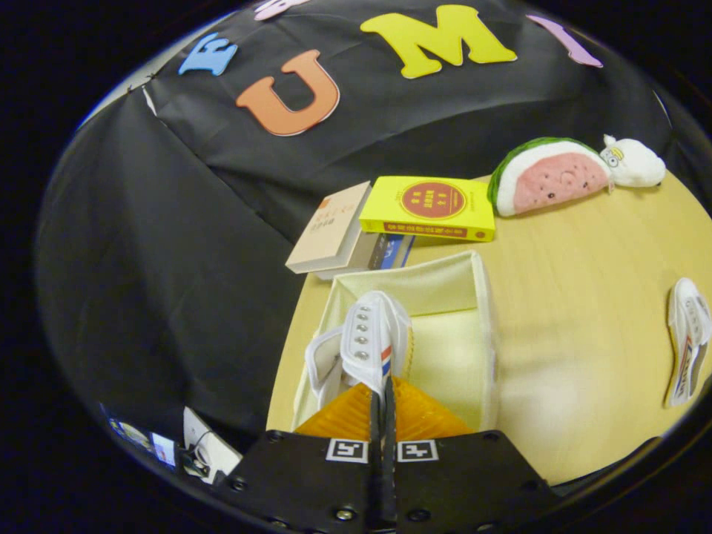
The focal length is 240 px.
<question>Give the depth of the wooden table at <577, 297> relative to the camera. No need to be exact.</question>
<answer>Around 24 cm.</answer>
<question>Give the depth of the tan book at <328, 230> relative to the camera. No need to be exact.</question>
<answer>Around 53 cm.</answer>
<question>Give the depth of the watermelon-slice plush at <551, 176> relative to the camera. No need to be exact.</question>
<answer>Around 30 cm.</answer>
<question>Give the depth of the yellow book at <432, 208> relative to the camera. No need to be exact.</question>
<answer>Around 44 cm.</answer>
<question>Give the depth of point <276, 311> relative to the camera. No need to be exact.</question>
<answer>Around 93 cm.</answer>
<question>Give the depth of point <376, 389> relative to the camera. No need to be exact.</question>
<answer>Around 11 cm.</answer>
